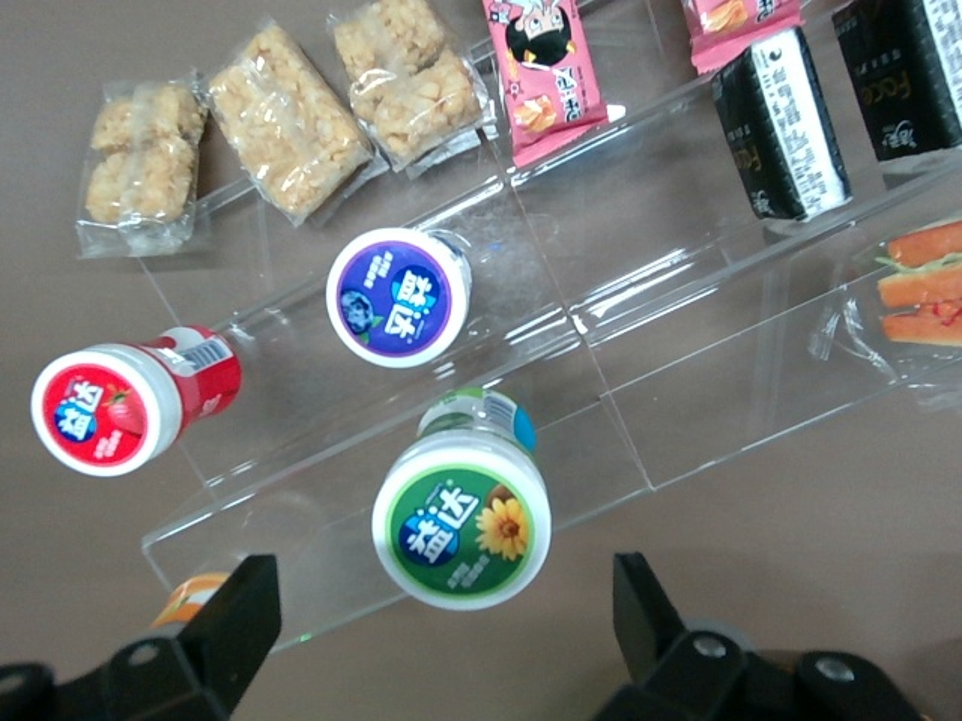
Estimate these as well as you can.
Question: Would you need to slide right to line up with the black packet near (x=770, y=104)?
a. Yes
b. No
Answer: a

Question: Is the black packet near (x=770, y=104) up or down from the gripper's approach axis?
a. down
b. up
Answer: b

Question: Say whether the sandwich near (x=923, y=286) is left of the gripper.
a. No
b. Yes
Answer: a

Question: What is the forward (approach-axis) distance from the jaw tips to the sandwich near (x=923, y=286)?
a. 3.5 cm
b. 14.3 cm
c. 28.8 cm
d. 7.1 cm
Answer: d

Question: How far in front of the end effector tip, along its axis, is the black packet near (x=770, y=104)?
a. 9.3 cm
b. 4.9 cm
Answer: a

